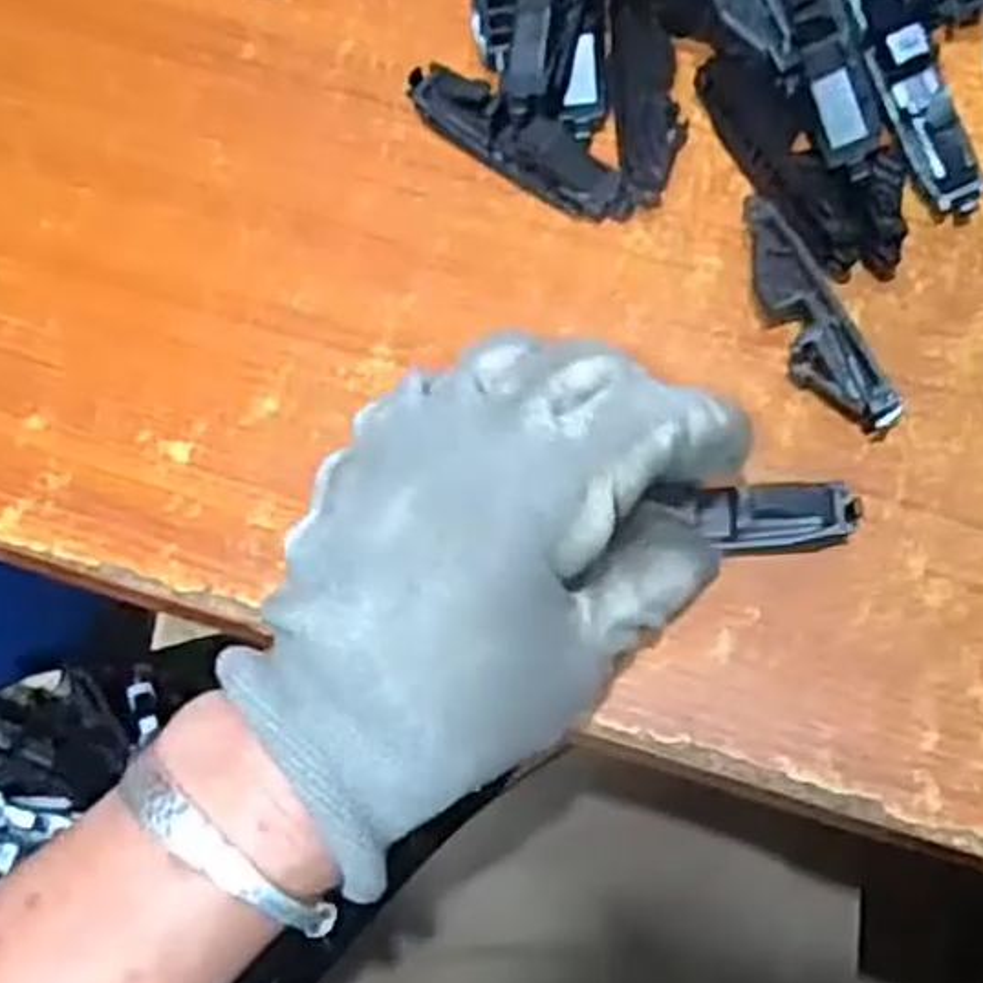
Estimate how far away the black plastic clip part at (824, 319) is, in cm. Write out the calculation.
Edge pixels: (745, 202), (885, 433)
Actual size ≈ 8.0 cm
Apparent size = √((885 − 745)² + (433 − 202)²) = 270 px
Focal length ≈ 1200 px
Distance from the camera = focal length × actual size / apparent size = 1200 × 8.0 / 270 = 35.6 cm
